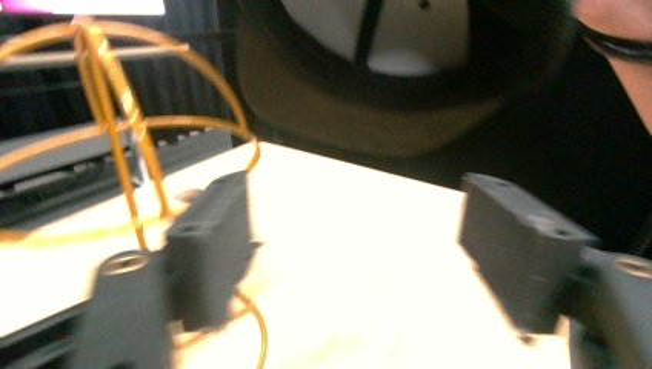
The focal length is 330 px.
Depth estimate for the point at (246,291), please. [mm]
352 mm
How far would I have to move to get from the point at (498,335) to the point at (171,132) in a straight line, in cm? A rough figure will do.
250 cm
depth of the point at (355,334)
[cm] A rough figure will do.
31 cm
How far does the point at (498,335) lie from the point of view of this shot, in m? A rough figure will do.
0.30 m
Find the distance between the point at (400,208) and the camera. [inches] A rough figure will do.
20 in
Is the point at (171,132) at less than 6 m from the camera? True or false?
True
